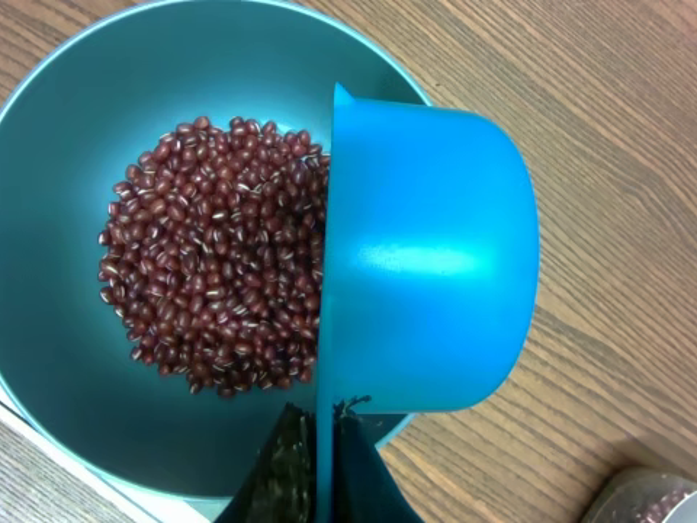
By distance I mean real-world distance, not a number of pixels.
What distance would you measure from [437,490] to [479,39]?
0.850ft

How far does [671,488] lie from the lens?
0.241 metres

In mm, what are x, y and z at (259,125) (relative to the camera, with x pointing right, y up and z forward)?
(-41, 62, 211)

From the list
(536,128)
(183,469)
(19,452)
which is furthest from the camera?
(536,128)

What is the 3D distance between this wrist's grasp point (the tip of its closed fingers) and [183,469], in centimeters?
9.3

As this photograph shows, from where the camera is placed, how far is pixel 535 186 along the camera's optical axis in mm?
278

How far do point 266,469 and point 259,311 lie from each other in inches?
5.22

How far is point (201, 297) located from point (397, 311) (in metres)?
0.116

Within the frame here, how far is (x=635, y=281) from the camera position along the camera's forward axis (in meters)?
0.287

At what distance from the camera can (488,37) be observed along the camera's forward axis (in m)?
0.274

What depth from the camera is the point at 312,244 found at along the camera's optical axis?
20.2cm

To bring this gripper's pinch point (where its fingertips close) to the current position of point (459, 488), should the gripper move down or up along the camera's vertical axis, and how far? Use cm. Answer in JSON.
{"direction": "down", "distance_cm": 9.6}

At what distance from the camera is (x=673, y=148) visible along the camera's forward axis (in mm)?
291

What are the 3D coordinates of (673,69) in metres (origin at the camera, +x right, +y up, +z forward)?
(0.198, 0.117, 0.292)

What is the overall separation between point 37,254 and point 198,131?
8.1 centimetres

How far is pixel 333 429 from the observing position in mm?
82

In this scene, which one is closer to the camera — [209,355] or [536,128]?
[209,355]

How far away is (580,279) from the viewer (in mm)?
282

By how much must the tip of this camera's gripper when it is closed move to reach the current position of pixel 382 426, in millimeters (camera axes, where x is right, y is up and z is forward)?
(15, -21, 65)

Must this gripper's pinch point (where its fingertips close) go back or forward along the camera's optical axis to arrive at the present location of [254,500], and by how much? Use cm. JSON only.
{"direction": "back", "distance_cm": 3.7}

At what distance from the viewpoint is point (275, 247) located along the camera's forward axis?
19.6 cm

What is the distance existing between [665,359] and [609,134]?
5.52 inches

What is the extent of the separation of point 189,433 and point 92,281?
0.076 metres

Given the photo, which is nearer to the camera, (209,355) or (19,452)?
(209,355)

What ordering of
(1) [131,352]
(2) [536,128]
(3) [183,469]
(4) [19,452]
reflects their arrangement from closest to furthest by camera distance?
(3) [183,469]
(1) [131,352]
(4) [19,452]
(2) [536,128]

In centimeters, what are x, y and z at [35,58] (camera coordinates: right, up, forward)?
(-16.3, 10.6, 23.6)

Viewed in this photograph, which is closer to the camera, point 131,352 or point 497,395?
point 131,352
